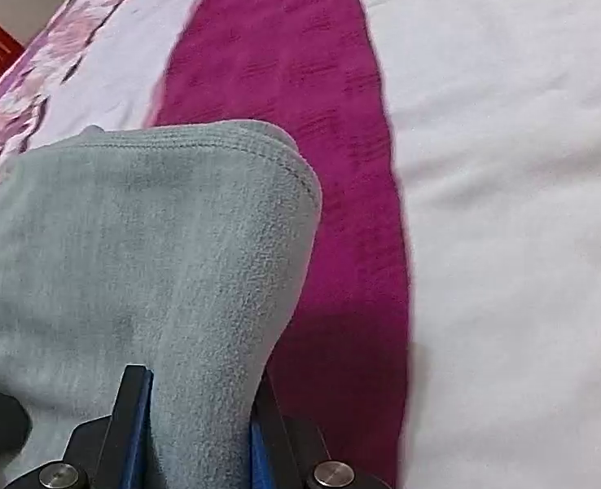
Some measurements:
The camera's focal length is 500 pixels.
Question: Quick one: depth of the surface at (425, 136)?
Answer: It's 22.7 centimeters away.

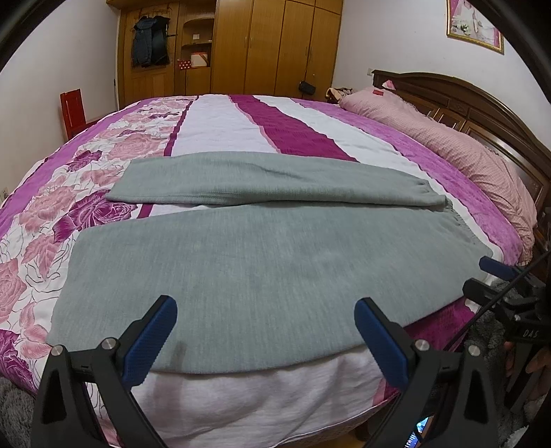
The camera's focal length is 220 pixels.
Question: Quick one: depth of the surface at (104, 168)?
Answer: It's 28.6 centimeters away.

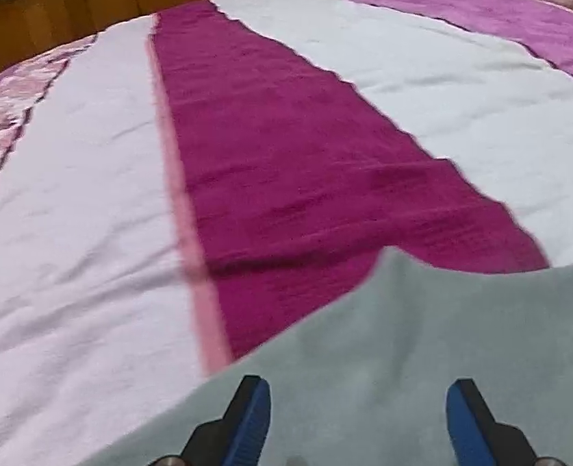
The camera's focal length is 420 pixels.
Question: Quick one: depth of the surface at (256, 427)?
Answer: It's 10.3 centimeters away.

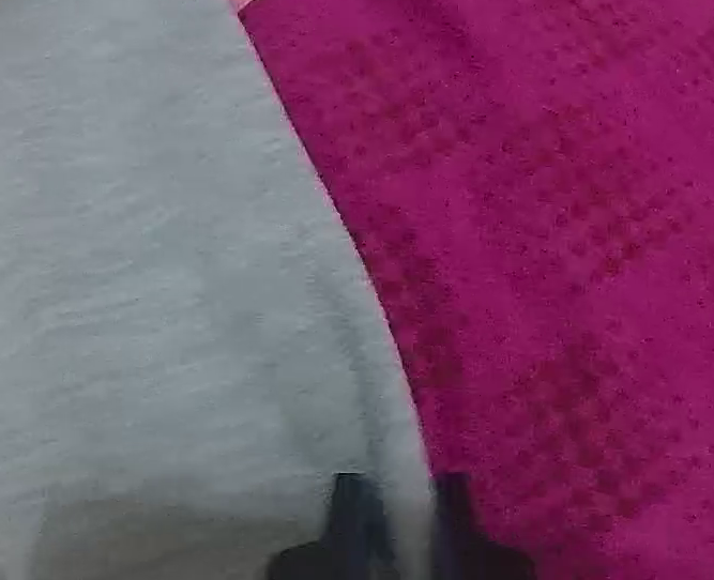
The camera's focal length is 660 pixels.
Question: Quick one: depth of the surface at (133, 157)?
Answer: It's 14.6 centimeters away.

